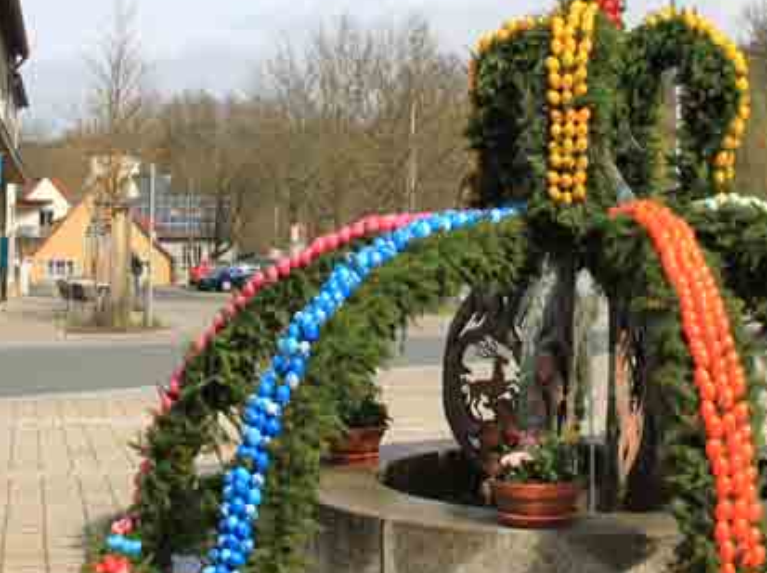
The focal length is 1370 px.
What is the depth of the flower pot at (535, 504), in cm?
544.9
